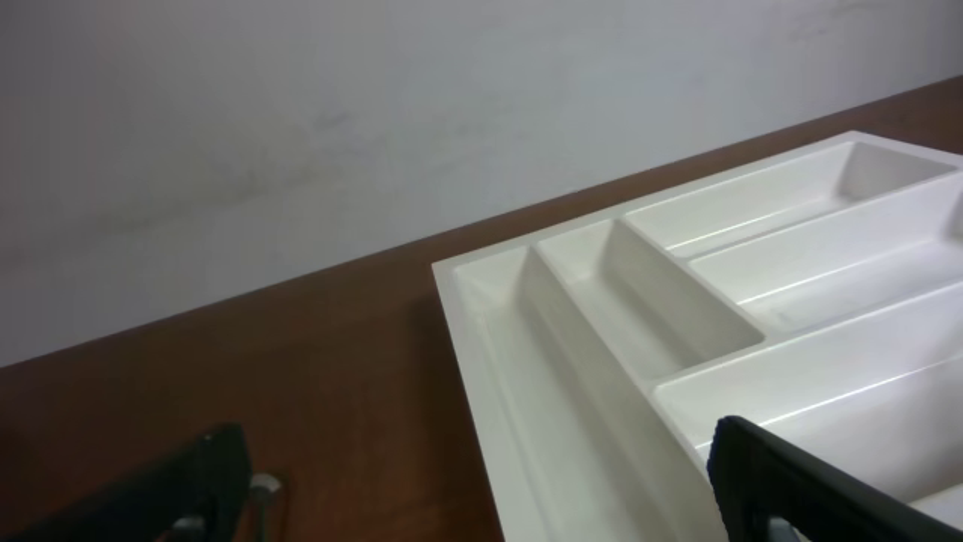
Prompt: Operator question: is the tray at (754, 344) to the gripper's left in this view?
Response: No

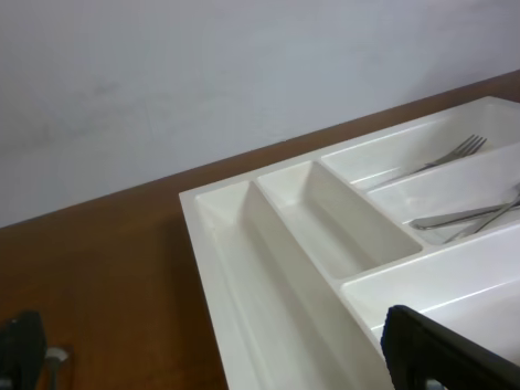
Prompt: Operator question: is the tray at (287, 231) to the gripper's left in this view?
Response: No

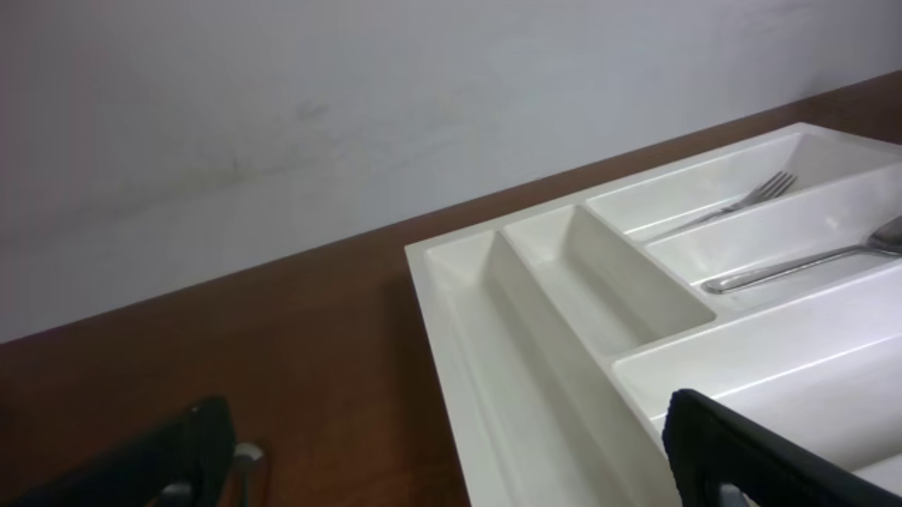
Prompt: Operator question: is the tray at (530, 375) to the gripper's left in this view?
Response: No

